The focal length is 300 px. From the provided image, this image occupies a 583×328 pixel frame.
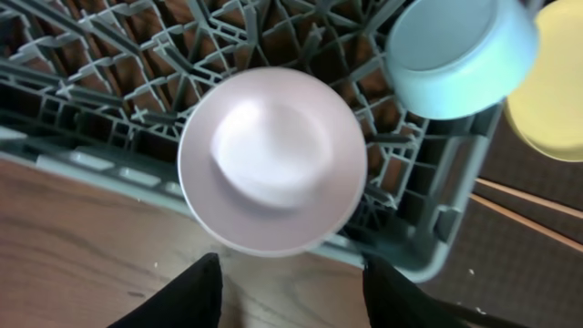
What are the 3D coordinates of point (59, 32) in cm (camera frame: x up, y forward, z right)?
(12.6, 28.0, -22.4)

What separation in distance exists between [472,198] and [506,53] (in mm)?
192

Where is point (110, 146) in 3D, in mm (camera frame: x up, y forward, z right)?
(18, 288, -179)

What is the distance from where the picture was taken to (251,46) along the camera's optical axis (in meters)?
0.295

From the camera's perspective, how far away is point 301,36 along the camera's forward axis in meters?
0.305

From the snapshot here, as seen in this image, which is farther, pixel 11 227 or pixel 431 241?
pixel 11 227

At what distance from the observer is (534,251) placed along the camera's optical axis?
366mm

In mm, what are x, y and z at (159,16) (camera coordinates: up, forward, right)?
(142, 282, -129)

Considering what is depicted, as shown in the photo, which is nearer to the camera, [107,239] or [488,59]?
[488,59]

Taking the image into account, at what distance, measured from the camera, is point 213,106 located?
0.185m

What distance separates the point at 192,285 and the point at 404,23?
27.1 cm

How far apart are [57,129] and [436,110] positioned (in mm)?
351

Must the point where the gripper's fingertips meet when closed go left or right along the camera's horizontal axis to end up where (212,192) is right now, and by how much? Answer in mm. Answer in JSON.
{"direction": "left", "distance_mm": 55}

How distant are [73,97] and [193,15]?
0.138m

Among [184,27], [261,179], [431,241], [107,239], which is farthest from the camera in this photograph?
[107,239]

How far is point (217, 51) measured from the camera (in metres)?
0.288

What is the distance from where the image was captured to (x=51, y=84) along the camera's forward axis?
0.277 m

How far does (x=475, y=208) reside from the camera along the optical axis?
352 millimetres

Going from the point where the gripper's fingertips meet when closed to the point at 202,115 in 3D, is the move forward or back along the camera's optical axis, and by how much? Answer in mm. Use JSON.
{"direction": "forward", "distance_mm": 89}

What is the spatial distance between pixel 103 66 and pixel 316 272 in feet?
1.020

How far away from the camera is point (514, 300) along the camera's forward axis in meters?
0.369

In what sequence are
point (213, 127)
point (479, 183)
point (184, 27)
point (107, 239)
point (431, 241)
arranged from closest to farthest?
point (213, 127) < point (431, 241) < point (184, 27) < point (107, 239) < point (479, 183)

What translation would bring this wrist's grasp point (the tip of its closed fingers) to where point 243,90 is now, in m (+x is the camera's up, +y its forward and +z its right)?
(0.080, 0.092, -0.031)

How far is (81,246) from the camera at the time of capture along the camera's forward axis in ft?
1.026

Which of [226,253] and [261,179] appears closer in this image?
[261,179]

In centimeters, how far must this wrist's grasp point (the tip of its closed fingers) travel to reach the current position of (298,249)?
10.2

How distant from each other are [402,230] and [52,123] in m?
0.363
